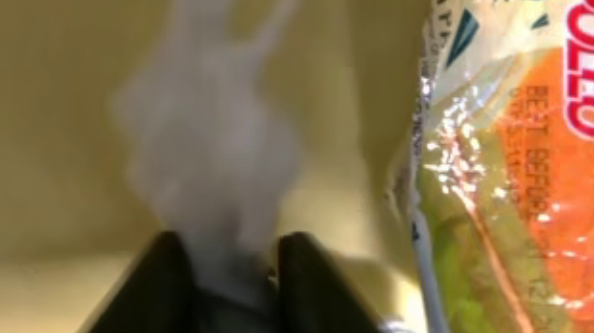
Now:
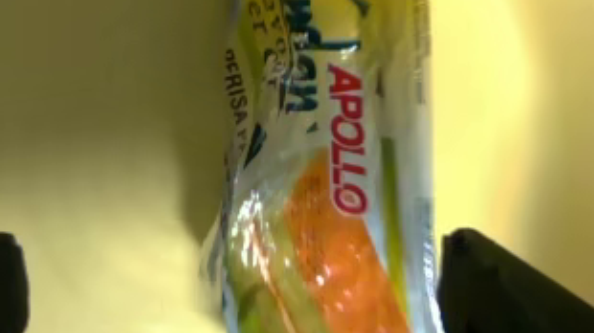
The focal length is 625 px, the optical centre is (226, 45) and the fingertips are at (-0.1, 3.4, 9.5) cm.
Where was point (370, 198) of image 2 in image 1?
out of view
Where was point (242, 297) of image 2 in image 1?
[437, 229]
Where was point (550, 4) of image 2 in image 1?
out of view
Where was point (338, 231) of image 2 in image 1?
[573, 158]
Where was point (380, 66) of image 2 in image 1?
out of view
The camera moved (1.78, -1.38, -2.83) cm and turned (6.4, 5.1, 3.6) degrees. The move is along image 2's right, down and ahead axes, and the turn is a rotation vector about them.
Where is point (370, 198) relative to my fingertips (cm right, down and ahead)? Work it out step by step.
Same point in image 1: out of view, so can't triangulate
Estimated depth ≈ 11.7 cm
Right of the camera = (x - centre x) · depth / focal length = (370 - 226) · 11.7 / 625 = 2.7 cm
Down from the camera = (y - centre y) · depth / focal length = (198 - 45) · 11.7 / 625 = 2.9 cm
Offset = (right, down, depth) - fingertips = (2.7, 2.9, 11.7) - (-0.1, 3.4, 9.5) = (2.8, -0.5, 2.2) cm
Between the fingers? no
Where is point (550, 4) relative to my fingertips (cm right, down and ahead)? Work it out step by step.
Same point in image 1: out of view, so can't triangulate
Estimated depth ≈ 13.7 cm
Right of the camera = (x - centre x) · depth / focal length = (550 - 226) · 13.7 / 625 = 7.1 cm
Down from the camera = (y - centre y) · depth / focal length = (4 - 45) · 13.7 / 625 = -0.9 cm
Offset = (right, down, depth) - fingertips = (7.1, -0.9, 13.7) - (-0.1, 3.4, 9.5) = (7.2, -4.3, 4.2) cm
Between the fingers? no
